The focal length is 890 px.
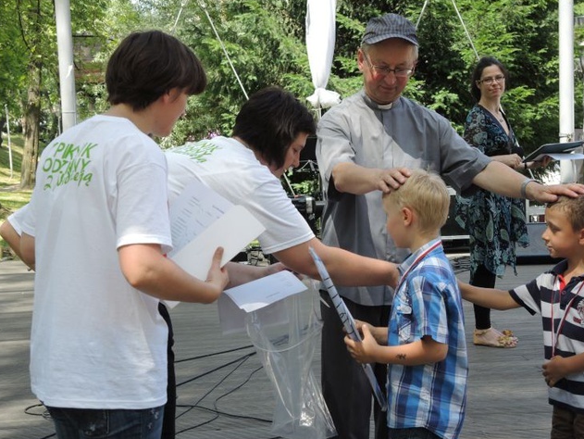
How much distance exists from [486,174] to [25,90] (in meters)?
36.2

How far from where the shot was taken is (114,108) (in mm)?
2332

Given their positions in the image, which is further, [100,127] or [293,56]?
[293,56]

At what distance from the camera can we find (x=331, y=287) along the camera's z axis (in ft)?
8.47

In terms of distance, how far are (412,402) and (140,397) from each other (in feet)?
3.35

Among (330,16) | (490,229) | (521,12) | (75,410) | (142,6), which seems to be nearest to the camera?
(75,410)

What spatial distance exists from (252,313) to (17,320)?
6211 mm

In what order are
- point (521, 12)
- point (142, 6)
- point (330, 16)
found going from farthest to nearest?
1. point (142, 6)
2. point (521, 12)
3. point (330, 16)

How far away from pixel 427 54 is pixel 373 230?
16.1 m

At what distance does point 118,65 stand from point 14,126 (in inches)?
2864

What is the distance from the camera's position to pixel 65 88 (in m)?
10.2

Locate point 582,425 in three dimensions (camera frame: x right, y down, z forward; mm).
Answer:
(1035, 733, 3187)

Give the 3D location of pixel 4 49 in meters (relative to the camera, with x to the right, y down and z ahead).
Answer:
(-7.68, -4.53, 23.75)

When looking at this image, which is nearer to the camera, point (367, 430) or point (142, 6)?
point (367, 430)

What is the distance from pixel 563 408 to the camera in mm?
3272

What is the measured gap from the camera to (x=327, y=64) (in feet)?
37.8

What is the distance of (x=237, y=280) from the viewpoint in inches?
126

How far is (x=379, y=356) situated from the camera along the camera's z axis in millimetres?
2767

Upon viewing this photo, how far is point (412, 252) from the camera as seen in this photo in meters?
2.91

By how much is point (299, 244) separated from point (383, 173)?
376 millimetres

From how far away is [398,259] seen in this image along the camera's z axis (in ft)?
11.3

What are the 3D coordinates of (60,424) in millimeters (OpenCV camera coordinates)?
(-585, 519, 2249)

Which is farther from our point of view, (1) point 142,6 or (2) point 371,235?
(1) point 142,6
